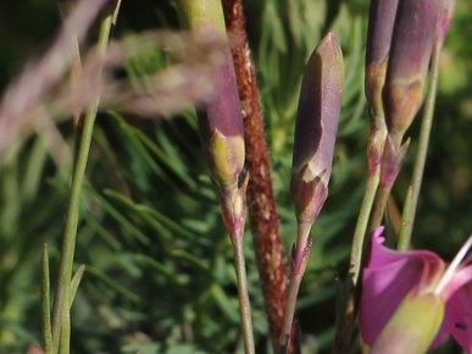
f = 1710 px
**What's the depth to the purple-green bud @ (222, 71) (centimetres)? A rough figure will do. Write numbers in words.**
sixteen centimetres

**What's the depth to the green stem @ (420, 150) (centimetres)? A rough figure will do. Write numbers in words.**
seventeen centimetres

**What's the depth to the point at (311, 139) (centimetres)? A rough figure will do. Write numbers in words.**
sixteen centimetres

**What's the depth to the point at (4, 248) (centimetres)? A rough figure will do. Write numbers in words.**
twenty-five centimetres

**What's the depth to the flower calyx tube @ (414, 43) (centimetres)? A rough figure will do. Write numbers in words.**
sixteen centimetres

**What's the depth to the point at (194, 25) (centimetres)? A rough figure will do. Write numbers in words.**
sixteen centimetres

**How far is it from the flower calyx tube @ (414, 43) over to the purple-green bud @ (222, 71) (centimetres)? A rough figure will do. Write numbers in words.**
two centimetres

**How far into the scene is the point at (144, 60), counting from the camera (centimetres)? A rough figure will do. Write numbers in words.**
twenty-two centimetres

